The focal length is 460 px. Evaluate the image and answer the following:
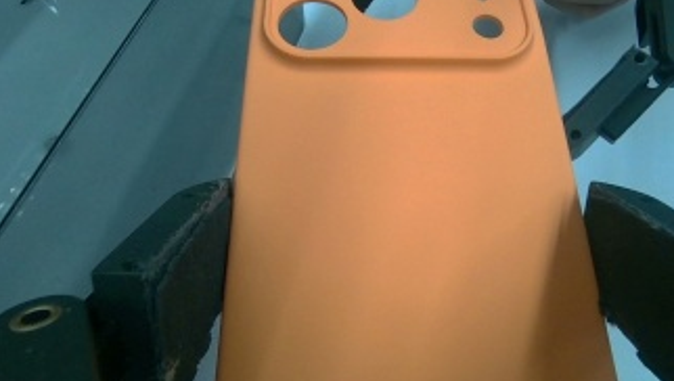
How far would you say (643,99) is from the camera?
4.85 inches

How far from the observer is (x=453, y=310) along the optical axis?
8.1 centimetres

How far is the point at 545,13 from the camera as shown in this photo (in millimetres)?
239

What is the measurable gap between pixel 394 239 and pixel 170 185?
138 mm

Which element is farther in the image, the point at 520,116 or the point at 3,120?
the point at 3,120

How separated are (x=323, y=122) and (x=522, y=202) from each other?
0.044 meters

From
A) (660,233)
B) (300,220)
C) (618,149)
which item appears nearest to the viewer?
(660,233)

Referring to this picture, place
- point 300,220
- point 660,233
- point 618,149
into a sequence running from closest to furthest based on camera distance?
point 660,233
point 300,220
point 618,149

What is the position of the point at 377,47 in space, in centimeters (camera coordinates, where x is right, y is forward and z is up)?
(0.9, 10.1, 3.2)

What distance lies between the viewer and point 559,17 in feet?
0.781

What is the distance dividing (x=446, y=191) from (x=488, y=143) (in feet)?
0.048

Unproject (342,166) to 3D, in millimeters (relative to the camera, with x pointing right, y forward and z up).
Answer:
(1, 92, 5)

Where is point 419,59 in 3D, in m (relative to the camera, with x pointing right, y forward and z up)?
(0.019, 0.101, 0.029)

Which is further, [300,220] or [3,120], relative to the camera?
[3,120]

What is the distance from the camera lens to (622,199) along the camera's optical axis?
7.6 cm

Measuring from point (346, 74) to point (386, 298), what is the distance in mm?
49

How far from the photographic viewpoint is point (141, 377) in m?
0.064

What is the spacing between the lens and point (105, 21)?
0.784ft

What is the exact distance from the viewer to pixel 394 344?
0.079 metres

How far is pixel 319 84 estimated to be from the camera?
98mm

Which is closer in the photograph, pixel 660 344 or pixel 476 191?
pixel 660 344

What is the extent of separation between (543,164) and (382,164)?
0.034m

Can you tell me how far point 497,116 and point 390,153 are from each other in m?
0.025
